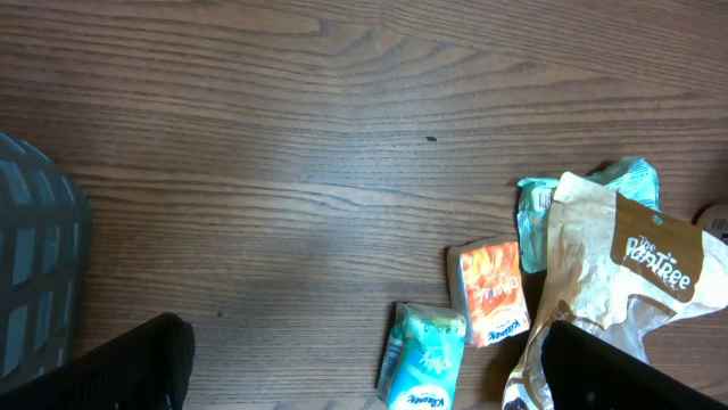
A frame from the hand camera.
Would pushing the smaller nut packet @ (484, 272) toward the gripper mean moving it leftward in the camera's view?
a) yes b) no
a
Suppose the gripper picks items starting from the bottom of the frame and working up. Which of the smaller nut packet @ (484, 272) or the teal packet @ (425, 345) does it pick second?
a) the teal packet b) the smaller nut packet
b
